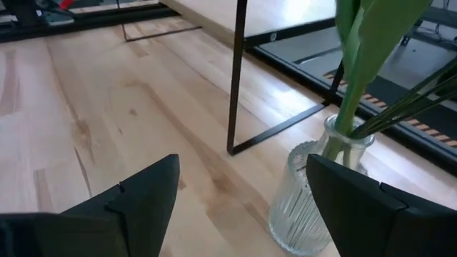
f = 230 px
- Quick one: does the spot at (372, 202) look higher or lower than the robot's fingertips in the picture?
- lower
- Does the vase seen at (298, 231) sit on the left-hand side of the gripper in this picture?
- no
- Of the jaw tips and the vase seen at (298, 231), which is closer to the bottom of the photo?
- the vase seen at (298, 231)
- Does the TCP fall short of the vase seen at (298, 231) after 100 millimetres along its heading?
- no
